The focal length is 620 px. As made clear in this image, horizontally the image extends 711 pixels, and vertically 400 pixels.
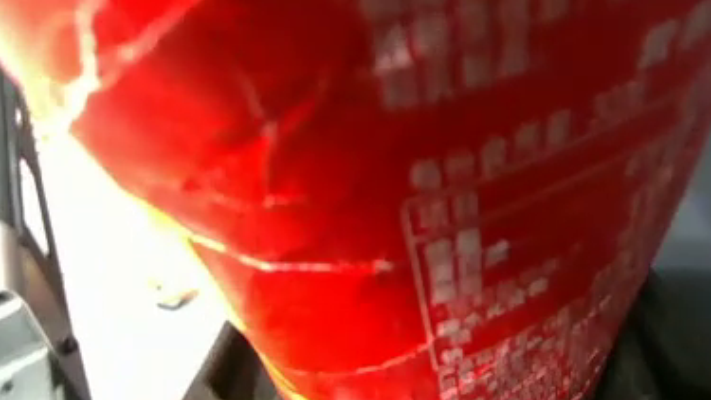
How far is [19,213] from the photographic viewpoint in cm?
37.5

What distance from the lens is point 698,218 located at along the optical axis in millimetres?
189

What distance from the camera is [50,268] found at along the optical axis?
1.245ft

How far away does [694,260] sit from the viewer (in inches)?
7.17

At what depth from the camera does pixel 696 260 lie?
182 mm

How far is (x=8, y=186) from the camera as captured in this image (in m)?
0.382

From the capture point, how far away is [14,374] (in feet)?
1.095

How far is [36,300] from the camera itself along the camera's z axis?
0.352m

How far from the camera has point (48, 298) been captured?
0.362m
